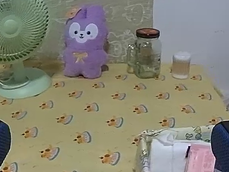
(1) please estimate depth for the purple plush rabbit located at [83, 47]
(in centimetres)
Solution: about 72.3 centimetres
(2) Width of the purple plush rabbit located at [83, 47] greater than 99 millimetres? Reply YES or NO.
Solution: YES
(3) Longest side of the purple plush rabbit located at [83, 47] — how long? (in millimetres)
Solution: about 227 millimetres
